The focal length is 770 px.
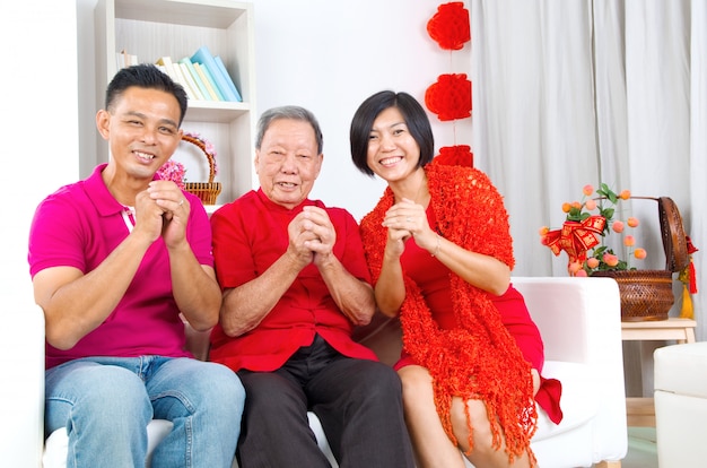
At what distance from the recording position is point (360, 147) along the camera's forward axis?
198 centimetres

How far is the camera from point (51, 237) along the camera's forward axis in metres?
1.55

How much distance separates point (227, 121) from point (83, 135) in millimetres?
698

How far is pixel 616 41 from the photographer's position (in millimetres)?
3229

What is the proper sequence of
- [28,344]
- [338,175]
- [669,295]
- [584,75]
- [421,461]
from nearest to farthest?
[28,344] → [421,461] → [669,295] → [584,75] → [338,175]

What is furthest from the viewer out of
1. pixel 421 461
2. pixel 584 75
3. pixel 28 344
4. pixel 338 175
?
pixel 338 175

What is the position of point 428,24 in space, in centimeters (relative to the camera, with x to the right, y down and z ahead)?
(42, -117, 427)

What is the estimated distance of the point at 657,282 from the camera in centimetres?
267

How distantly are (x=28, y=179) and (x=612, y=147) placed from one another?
7.71 feet

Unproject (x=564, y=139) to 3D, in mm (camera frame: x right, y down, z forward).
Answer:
(958, -429, 3482)

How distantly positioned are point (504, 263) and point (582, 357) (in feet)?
1.25

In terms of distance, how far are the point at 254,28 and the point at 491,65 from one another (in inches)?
49.1

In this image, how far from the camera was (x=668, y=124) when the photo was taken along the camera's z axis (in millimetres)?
2920

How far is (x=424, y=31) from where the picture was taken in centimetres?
435

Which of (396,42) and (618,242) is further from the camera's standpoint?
(396,42)

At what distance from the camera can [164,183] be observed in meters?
1.56

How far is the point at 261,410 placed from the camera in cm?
149

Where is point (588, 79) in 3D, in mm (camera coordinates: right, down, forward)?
(1053, -690, 3424)

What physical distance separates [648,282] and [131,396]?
1.94 meters

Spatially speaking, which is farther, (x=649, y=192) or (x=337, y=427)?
(x=649, y=192)

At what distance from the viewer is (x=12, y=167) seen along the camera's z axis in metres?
2.87

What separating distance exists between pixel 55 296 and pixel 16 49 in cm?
188

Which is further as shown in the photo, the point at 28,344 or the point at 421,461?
the point at 421,461
